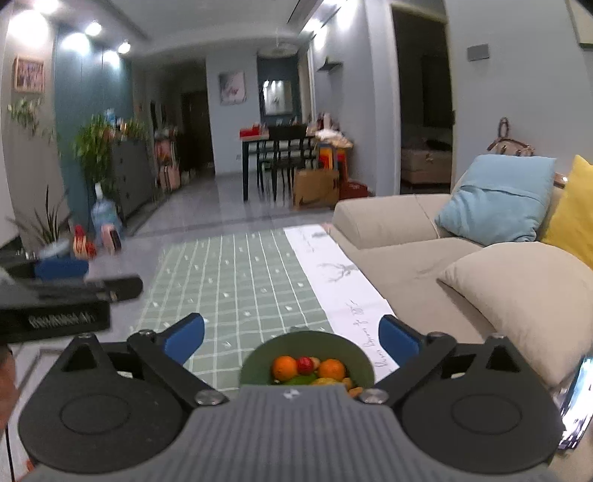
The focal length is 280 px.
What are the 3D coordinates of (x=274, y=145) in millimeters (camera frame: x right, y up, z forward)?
(-259, 1143, 3224)

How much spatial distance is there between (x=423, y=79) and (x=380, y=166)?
8.806ft

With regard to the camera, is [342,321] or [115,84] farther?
[115,84]

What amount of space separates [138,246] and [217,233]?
0.73 meters

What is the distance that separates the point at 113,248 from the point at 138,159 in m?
1.66

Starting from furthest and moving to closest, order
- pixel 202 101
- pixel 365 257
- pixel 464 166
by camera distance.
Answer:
1. pixel 202 101
2. pixel 464 166
3. pixel 365 257

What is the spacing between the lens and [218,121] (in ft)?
15.21

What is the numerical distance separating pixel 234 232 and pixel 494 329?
2.15 m

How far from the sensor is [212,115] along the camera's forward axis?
4.59 m

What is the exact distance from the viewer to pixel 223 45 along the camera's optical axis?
3.74m

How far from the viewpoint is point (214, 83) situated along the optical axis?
437.1cm

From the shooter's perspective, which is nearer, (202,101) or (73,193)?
(73,193)

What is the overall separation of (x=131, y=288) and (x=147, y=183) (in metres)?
3.92

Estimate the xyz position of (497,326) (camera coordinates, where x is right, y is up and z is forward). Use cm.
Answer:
(41.1, -16.9, 44.2)

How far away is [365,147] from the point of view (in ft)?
8.55

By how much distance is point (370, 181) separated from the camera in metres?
2.61

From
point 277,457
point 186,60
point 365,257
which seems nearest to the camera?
point 277,457

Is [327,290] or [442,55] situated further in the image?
[442,55]

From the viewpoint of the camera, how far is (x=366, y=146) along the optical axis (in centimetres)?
258.1

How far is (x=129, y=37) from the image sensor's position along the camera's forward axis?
271.6 cm

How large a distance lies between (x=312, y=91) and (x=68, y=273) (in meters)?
4.52

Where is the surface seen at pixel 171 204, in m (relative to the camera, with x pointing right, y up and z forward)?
(-1.655, 0.494, 3.459)

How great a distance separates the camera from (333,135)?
278.6 cm
